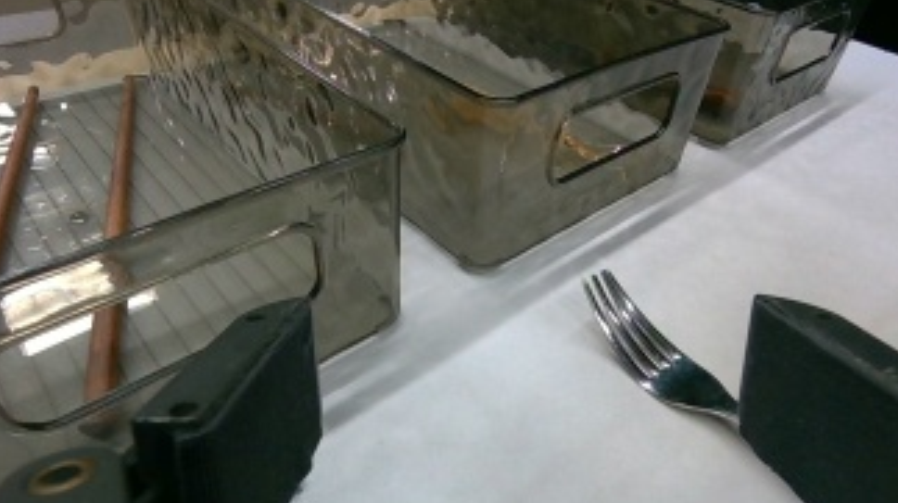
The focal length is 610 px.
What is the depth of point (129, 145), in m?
0.29
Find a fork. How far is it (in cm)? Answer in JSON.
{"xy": [668, 376], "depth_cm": 21.2}
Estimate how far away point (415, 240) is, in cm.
26.3
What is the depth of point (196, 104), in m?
0.31
